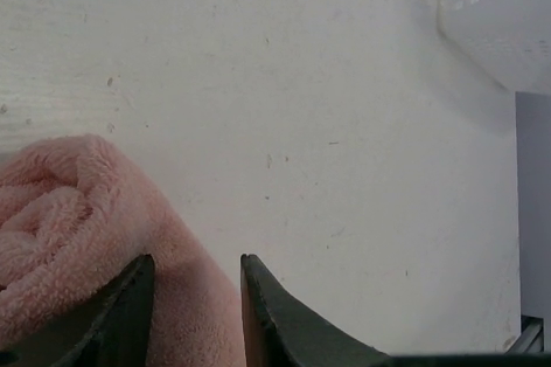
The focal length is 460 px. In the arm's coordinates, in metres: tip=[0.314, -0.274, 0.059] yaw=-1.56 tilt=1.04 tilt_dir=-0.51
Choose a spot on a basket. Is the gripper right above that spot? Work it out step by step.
Basket: pixel (514, 2)
Going straight down, the gripper lands at: (172, 257)
Error right in the picture ≈ 0.294 m
Error up in the picture ≈ 0.164 m
Picture right, in the arm's axes = (cos(yaw), sin(yaw)) = (cos(-1.56), sin(-1.56)) = (0.011, -1.000)
Picture up, in the arm's axes = (-sin(yaw), cos(yaw)) = (1.000, 0.011)
Move = error right * picture right + error up * picture up = 0.294 * (0.011, -1.000) + 0.164 * (1.000, 0.011) = (0.167, -0.292) m
New position = tip + move = (0.314, -0.274) + (0.167, -0.292) = (0.481, -0.566) m
Distance to move = sqrt(0.167^2 + (-0.292)^2) = 0.336 m
Lined up (within 0.02 m)? 0.336 >= 0.02, so no
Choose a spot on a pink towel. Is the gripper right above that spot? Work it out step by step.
Pink towel: pixel (44, 230)
Going straight down, the gripper lands at: (172, 257)
Error right in the picture ≈ -0.045 m
Error up in the picture ≈ 0.011 m
Picture right, in the arm's axes = (cos(yaw), sin(yaw)) = (cos(-1.56), sin(-1.56)) = (0.011, -1.000)
Picture up, in the arm's axes = (-sin(yaw), cos(yaw)) = (1.000, 0.011)
Move = error right * picture right + error up * picture up = -0.045 * (0.011, -1.000) + 0.011 * (1.000, 0.011) = (0.011, 0.045) m
New position = tip + move = (0.314, -0.274) + (0.011, 0.045) = (0.325, -0.229) m
Distance to move = sqrt(0.011^2 + 0.045^2) = 0.046 m
Lined up (within 0.02 m)? 0.046 >= 0.02, so no
